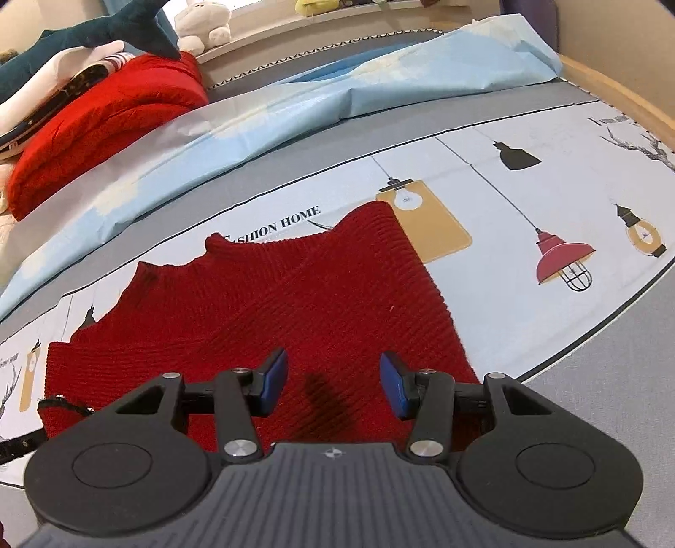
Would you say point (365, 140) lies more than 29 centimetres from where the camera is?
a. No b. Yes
b
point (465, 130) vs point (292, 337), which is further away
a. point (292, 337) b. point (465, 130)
b
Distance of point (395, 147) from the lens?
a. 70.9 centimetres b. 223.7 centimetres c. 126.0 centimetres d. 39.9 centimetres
d
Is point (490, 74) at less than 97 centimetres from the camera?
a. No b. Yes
b
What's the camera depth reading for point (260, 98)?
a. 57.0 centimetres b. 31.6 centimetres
a
